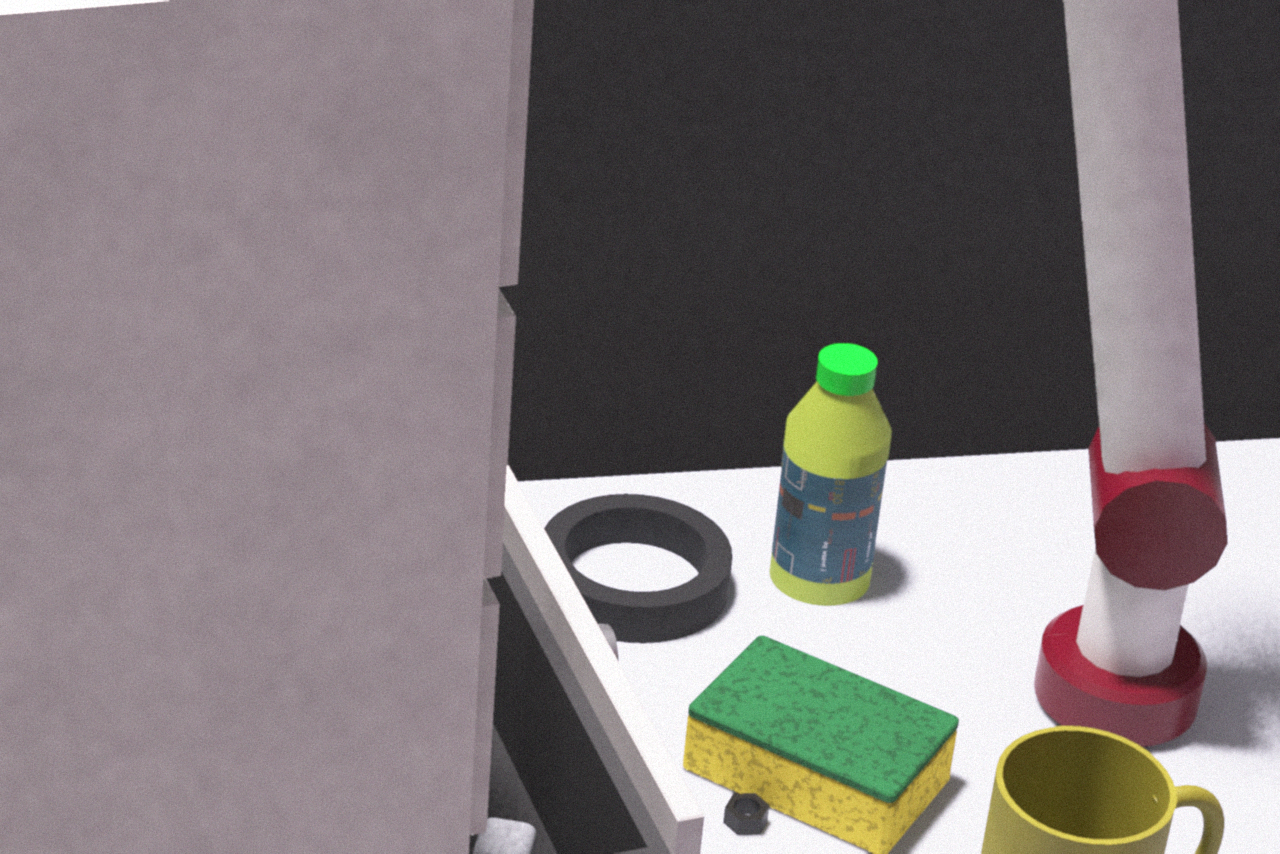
i need the depth for the spot at pixel (870, 525)
Use metres. Roughly is fine.

~1.5 m

How much more depth does the bottle at (831, 483) have than the spot at pixel (29, 485), in metres? Roughly is fine.

~0.5 m

Could you work out the distance between the nut at (743, 807) and the spot at pixel (870, 525), in metres? Roughly is fine.

~0.2 m

Tell me the distance from the viewpoint to the sponge at (820, 743). Use metres. Roughly is fine.

~1.4 m

